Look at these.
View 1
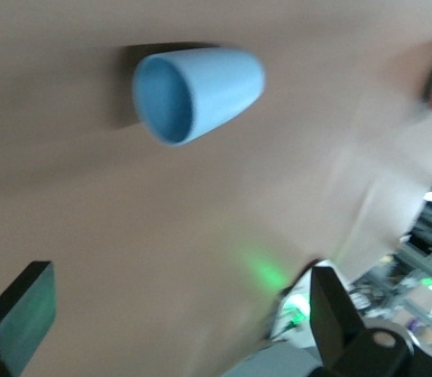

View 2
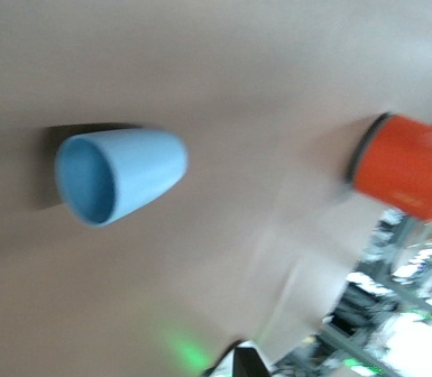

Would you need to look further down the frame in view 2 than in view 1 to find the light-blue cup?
Yes
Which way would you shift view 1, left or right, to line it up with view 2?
Left
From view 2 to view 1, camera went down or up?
Down
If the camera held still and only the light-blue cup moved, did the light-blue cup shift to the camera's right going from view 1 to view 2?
No
